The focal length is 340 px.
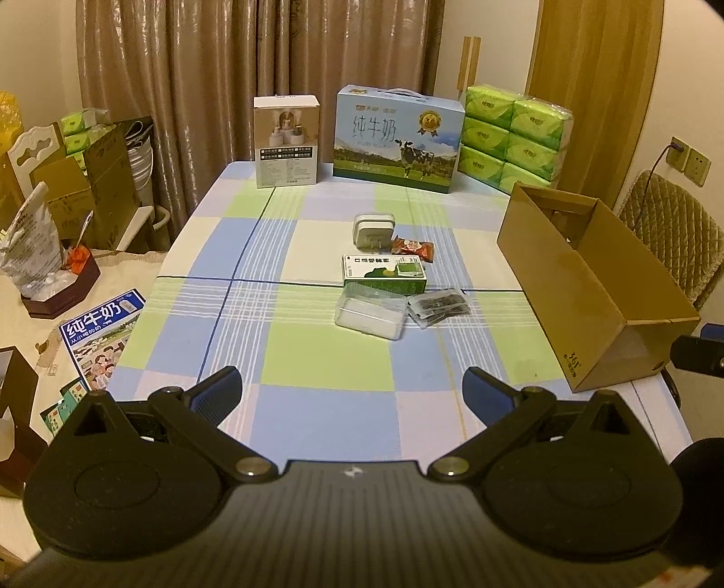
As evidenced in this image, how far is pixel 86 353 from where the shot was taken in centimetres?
50.1

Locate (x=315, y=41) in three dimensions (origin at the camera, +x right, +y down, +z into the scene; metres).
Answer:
(-0.169, -1.081, 1.191)

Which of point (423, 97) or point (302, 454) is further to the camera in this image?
point (423, 97)

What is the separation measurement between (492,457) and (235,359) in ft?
1.158

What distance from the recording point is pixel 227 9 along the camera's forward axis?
3.312 ft

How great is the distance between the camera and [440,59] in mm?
1210

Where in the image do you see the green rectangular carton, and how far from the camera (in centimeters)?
(385, 272), 46.0 centimeters

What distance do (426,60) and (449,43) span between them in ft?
0.673

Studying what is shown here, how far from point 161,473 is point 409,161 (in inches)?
28.94

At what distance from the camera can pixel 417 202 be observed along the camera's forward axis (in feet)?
2.252

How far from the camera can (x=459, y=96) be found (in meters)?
1.044

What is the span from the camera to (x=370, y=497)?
5.2 centimetres

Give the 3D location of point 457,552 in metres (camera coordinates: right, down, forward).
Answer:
(0.016, 0.040, 0.038)

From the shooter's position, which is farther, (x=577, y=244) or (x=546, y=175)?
(x=546, y=175)

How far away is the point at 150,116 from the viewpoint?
49.32 inches

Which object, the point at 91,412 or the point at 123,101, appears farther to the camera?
the point at 123,101

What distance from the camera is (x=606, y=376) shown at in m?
0.336

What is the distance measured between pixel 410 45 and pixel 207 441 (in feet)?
5.384

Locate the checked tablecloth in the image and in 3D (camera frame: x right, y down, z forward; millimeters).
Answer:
[326,362], at (-31, 84, 380)
